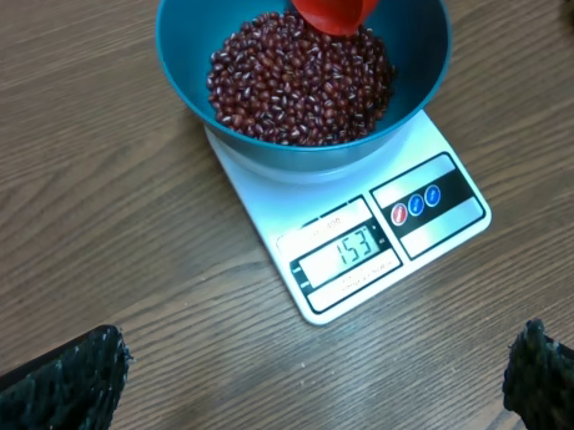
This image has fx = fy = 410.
need to line up on the blue bowl @ (x=205, y=8), how much each way
Options: right by 7.7 centimetres, up by 7.3 centimetres | right by 7.7 centimetres, down by 7.3 centimetres | left by 7.7 centimetres, up by 7.3 centimetres | left by 7.7 centimetres, down by 7.3 centimetres
Answer: left by 7.7 centimetres, up by 7.3 centimetres
What forward advance puts the fingertips level with the orange-red scoop @ (x=336, y=4)?
Options: 59.5 centimetres | 38.5 centimetres | 91.8 centimetres | 24.9 centimetres
Answer: 24.9 centimetres
How far ahead of the fingertips, in the direction they point, is the white scale @ (x=357, y=222)?
Options: 80.6 centimetres | 17.0 centimetres | 175.4 centimetres | 37.1 centimetres
Answer: 17.0 centimetres
how to center the jaws on the orange-red scoop @ (x=336, y=4)? left or right, up or down, how much
Options: right by 0.8 centimetres, up by 7.6 centimetres | right by 0.8 centimetres, down by 7.6 centimetres
Answer: right by 0.8 centimetres, up by 7.6 centimetres
Is the display @ (x=355, y=247) positioned to the left or right of the gripper in this frame?
Options: right | left
Answer: right
How far must I push the gripper forward so the fingertips line up with the display @ (x=355, y=247)?
Options: 15.9 centimetres | 34.5 centimetres
Answer: 15.9 centimetres
Left or right: which way must the jaws travel to line up with the white scale @ (x=357, y=222)?
Options: left | right
Answer: right
Along the gripper's pointing direction, would the blue bowl @ (x=205, y=8) lie beyond a 35 centimetres advance?
Options: Yes | No
Answer: No
